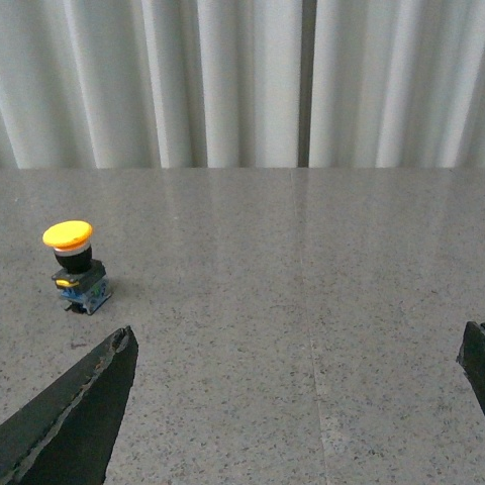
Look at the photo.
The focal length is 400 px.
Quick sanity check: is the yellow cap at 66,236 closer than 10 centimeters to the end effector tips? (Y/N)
N
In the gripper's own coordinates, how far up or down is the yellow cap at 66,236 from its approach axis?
8.5 centimeters down
